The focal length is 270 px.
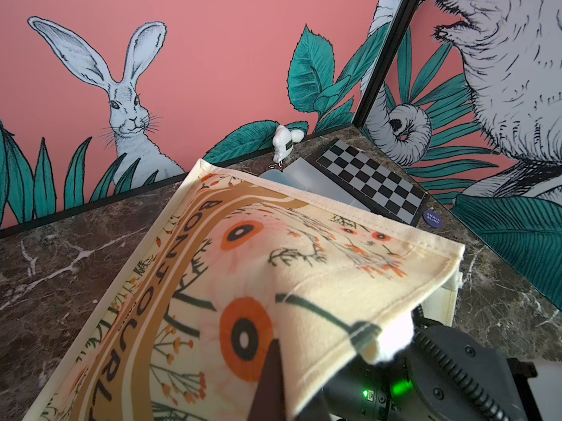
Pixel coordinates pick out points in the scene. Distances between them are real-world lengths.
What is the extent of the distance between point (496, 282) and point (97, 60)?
0.842 m

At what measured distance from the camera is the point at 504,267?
61.1cm

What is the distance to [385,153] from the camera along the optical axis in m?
0.874

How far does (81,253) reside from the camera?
1.524 ft

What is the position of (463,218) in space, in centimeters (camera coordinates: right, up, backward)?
(50.7, -1.9, -73.8)

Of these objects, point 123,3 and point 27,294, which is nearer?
point 123,3

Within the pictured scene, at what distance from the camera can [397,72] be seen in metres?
0.750

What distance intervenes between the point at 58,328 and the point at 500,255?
36.59 inches

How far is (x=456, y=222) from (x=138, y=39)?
759 mm

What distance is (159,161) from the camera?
1.903ft

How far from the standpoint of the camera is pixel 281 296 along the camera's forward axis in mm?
98

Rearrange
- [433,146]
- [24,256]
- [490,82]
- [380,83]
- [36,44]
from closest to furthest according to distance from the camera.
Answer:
[36,44]
[24,256]
[490,82]
[433,146]
[380,83]

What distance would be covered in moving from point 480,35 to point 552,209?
38.8cm

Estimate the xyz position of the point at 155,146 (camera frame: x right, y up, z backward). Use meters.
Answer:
(-0.254, 0.122, -0.551)

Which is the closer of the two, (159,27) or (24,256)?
(159,27)

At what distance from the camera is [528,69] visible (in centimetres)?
52.1

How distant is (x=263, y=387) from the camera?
0.071m

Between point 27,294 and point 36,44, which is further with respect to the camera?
point 27,294

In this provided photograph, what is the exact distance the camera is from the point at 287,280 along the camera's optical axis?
0.103 meters

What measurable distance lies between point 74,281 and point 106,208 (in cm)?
13.8

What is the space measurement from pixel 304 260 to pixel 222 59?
505mm

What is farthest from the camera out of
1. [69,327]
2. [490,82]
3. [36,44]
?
[490,82]

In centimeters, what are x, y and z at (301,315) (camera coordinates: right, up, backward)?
(0.7, -3.2, -8.8)
